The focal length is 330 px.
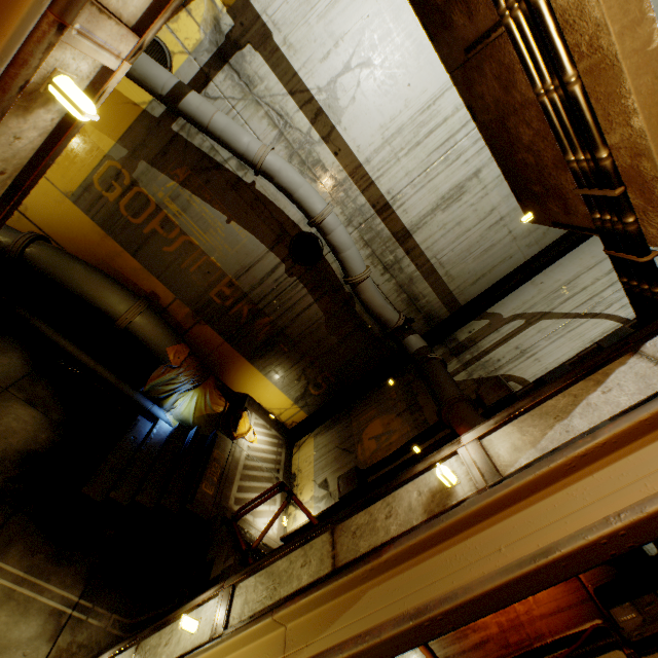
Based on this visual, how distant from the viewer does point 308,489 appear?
7.93 m

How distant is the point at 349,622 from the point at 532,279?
8110mm

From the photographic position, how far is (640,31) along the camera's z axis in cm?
187

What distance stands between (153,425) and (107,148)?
6054 mm

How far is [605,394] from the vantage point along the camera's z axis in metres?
2.43

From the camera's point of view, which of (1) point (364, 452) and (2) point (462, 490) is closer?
(2) point (462, 490)

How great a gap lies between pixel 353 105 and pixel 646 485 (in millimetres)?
7542

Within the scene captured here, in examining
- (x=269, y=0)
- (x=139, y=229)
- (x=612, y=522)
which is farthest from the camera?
(x=139, y=229)

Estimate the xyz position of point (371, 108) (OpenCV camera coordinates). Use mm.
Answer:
(890, -4601, 6863)

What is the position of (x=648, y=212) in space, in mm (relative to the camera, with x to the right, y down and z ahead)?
(2413, -882, 2486)

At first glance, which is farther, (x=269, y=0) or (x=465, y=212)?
(x=465, y=212)

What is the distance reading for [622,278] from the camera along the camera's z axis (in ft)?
10.5

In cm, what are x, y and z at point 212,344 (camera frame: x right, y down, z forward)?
(-317, 43, 894)

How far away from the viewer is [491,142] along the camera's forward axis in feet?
12.1

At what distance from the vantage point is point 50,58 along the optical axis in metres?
1.43

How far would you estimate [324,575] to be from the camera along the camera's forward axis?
2.91 m

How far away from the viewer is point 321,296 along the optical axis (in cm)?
850

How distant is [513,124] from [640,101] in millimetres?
1294

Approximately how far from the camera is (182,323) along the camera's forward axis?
8.64 meters

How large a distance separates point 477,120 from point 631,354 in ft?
9.31

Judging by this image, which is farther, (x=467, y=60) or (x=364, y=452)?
(x=364, y=452)

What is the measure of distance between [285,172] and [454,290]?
5.14m

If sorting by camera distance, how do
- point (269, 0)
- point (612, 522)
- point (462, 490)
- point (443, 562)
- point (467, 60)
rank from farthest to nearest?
point (269, 0), point (467, 60), point (462, 490), point (443, 562), point (612, 522)
